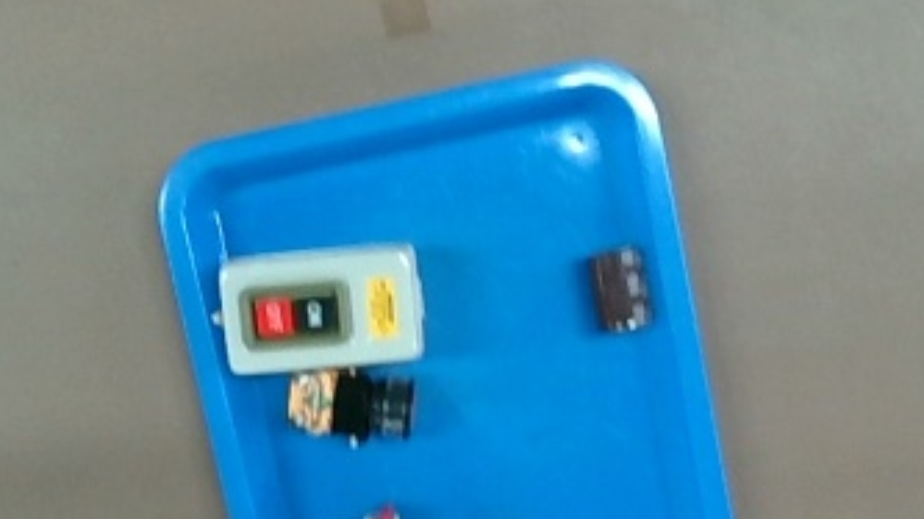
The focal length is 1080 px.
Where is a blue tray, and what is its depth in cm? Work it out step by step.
Location: (561, 475)
Opposite edges: (214, 455), (700, 352)
Span in the image = √((700 − 214)² + (455 − 352)²) = 497 px
Physical span ≈ 26.6 cm
Distance = focal length × physical span / span in the image = 1080 × 26.6 / 497 = 57.8 cm
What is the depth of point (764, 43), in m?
0.575
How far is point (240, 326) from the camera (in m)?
0.544
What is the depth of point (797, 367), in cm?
59.7
